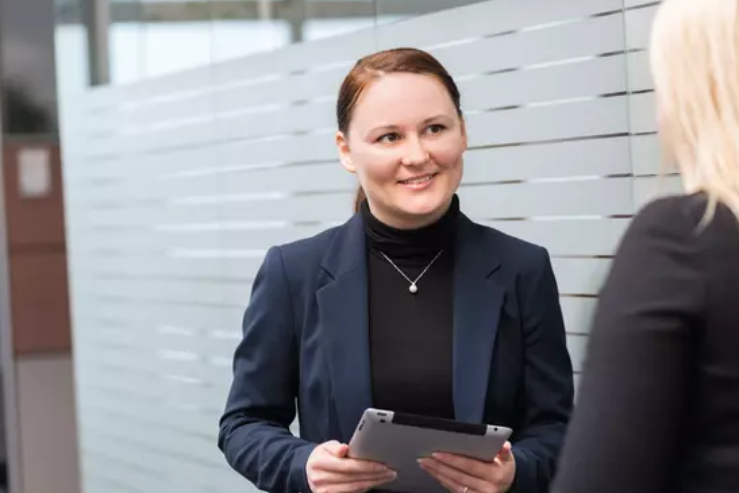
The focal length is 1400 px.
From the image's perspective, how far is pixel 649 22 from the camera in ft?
10.6

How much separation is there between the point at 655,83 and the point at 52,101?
18.5ft

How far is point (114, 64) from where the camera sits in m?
5.70

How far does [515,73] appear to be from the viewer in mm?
3644

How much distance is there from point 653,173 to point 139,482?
3189 mm

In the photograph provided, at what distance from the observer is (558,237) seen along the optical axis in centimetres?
355

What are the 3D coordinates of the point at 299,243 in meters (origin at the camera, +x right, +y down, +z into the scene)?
(-0.13, 0.00, 2.57)

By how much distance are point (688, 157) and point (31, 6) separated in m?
5.80

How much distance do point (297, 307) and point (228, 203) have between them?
252 centimetres

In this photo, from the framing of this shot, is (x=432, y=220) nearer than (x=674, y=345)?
No

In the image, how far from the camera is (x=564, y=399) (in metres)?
2.42

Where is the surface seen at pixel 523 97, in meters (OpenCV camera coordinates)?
(0.40, -0.39, 3.63)

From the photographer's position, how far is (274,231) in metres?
4.72

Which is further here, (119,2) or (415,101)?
(119,2)

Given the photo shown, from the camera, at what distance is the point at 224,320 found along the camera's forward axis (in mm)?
5028

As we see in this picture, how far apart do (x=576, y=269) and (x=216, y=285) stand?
188 centimetres

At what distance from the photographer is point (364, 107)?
250cm

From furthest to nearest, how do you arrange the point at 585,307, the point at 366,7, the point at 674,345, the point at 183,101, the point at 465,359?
1. the point at 183,101
2. the point at 366,7
3. the point at 585,307
4. the point at 465,359
5. the point at 674,345

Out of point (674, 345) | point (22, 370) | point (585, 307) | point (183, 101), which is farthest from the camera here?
point (22, 370)

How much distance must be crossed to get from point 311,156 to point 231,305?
76cm

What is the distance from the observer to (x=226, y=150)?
4.97 metres

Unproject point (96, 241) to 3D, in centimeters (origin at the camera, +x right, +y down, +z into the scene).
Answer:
(-117, -2, 596)

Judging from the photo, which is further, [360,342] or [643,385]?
[360,342]
